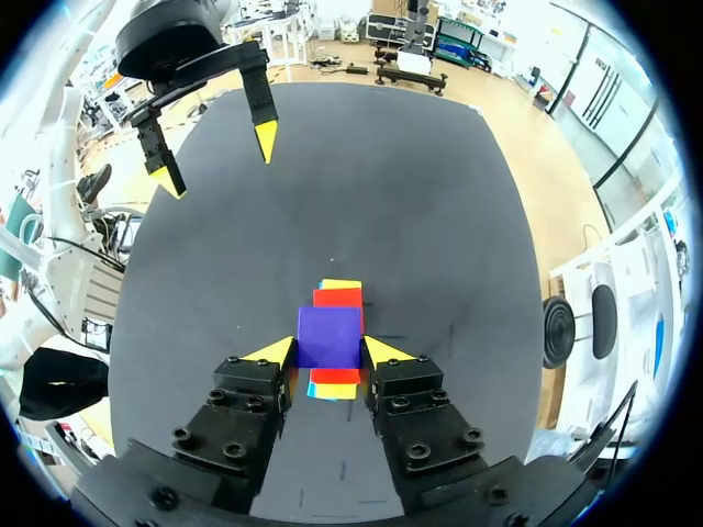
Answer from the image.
> quick q: the purple cube near (327, 336) under 70 mm from the cam?
(1) Yes
(2) No
(2) No
> Distance of the point at (297, 68) from the lens?
(1) 713 mm
(2) 1905 mm
(3) 3114 mm
(4) 1166 mm
(2) 1905 mm
> which one is more distant the point at (390, 288) or the point at (506, 212)
(1) the point at (390, 288)
(2) the point at (506, 212)
(2) the point at (506, 212)
> how far the point at (297, 68) from the purple cube near (327, 336)
(1) 1777 mm
(2) 2796 mm
(2) 2796 mm
> How far away does the point at (533, 254) sit from the point where this was shot?
(1) 129 mm
(2) 281 mm
(2) 281 mm
> how far between the point at (533, 254) and the point at (480, 321)
(1) 79 mm
(2) 18 mm
(3) 38 mm
(4) 168 mm
(4) 168 mm
> Find the real distance, not the image one, between the point at (506, 212) and the point at (194, 312).
(1) 493 mm
(2) 987 mm
(1) 493 mm
> Is the point at (198, 327) more distant from the camera than 590 mm?
(1) Yes
(2) No
(2) No
